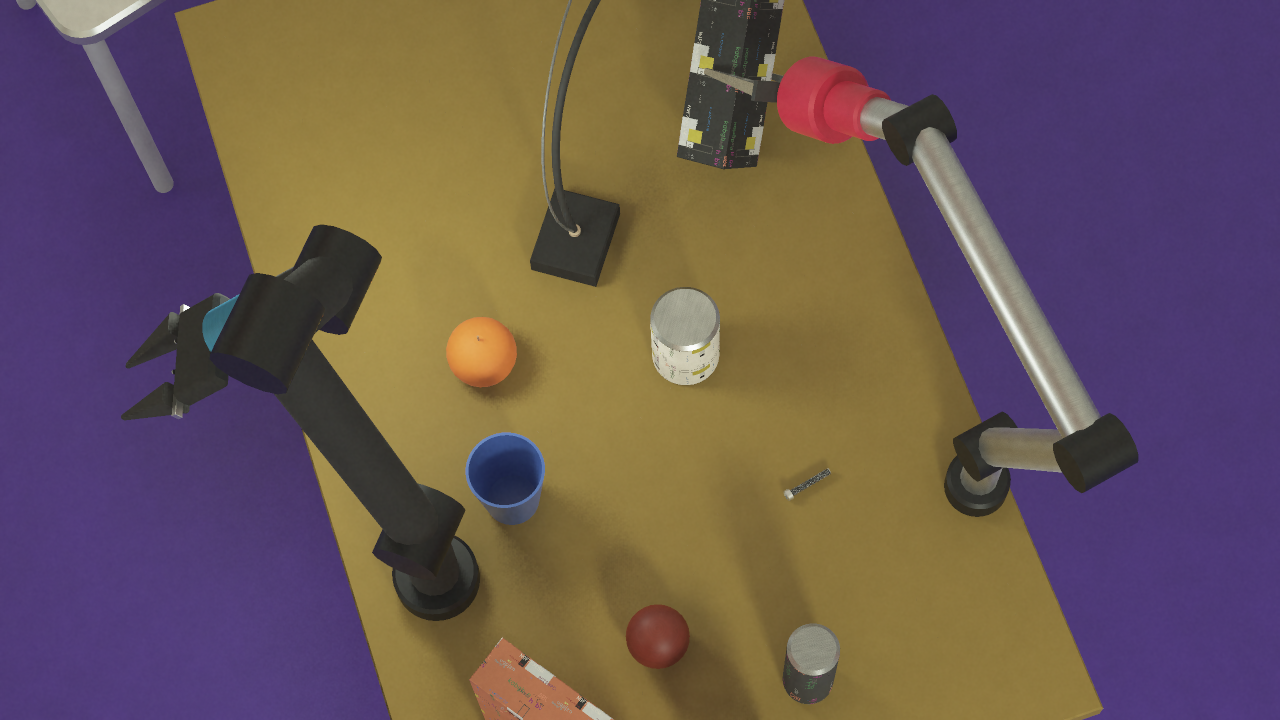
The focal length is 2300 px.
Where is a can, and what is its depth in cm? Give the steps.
Pixel: (810, 663)
Edges: (785, 659), (836, 668)
Size in the image = sqrt((836 - 785)^2 + (668 - 659)^2) = 52 px
Real size: about 5.0 cm
Distance from the camera = focal length * real size / size in the image = 2300 * 5.0 / 52 = 221.2 cm
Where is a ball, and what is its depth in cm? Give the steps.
Pixel: (657, 636)
Edges: (635, 659), (679, 614)
Size in the image = sqrt((679 - 635)^2 + (659 - 614)^2) = 63 px
Real size: about 6.5 cm
Distance from the camera = focal length * real size / size in the image = 2300 * 6.5 / 63 = 237.3 cm
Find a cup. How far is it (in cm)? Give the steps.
Pixel: (506, 476)
Edges: (481, 441), (536, 508)
Size in the image = sqrt((536 - 481)^2 + (508 - 441)^2) = 87 px
Real size: about 9.2 cm
Distance from the camera = focal length * real size / size in the image = 2300 * 9.2 / 87 = 243.2 cm
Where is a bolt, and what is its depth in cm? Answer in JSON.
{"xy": [806, 484], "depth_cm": 247.0}
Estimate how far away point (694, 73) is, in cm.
253.7
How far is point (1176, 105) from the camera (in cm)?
330.7
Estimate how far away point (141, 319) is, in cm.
322.5
